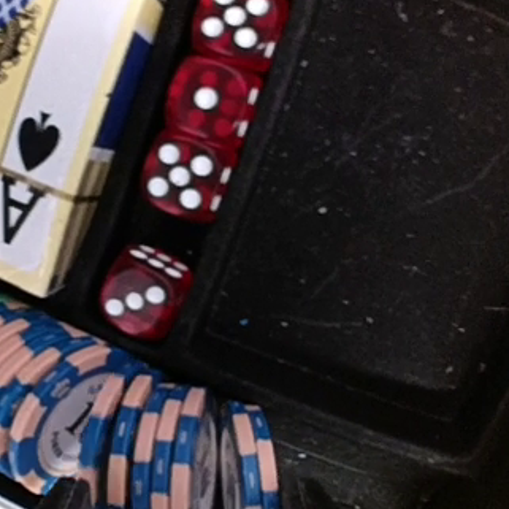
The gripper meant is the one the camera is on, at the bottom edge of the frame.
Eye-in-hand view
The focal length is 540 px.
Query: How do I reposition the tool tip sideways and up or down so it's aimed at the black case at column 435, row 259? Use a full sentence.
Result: The horizontal and vertical correction to target the black case is 5.5 cm right and 3.3 cm up.
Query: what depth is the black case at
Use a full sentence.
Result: Seen from the camera, the black case lies at a depth of 11.2 cm.
